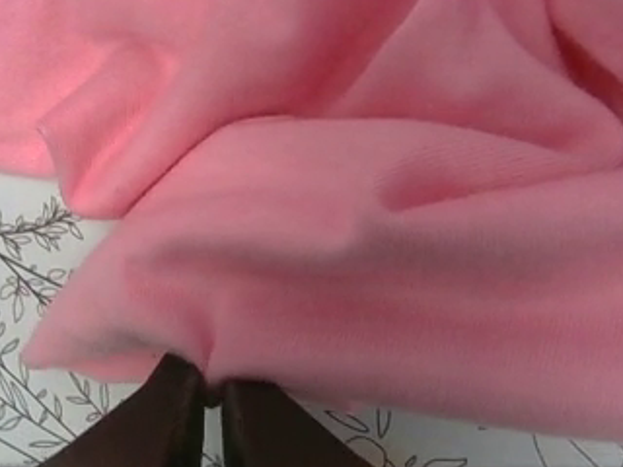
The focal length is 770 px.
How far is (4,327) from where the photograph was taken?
16.7cm

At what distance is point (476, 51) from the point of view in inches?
4.48

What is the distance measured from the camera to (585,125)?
0.375 feet

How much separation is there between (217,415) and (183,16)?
0.08m

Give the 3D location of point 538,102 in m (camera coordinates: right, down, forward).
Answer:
(0.032, -0.019, 0.115)

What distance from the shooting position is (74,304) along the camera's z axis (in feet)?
0.47

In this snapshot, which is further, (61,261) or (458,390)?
(61,261)

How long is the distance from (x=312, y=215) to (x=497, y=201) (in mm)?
26

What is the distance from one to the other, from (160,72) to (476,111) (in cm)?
5.9

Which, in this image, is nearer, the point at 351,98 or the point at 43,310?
the point at 351,98

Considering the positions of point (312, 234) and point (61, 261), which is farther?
point (61, 261)

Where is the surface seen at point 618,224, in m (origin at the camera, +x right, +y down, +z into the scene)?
(0.041, -0.001, 0.107)

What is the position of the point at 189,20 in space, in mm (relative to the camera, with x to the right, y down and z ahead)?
(-22, -38, 134)

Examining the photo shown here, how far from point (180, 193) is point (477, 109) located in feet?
0.17

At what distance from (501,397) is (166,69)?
81 millimetres

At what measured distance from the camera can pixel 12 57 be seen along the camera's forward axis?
0.14 metres

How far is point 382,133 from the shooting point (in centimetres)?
11.7

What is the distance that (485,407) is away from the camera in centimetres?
11.7

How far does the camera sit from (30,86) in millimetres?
146

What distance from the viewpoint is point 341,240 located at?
11.1cm

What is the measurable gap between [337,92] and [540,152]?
0.03 m
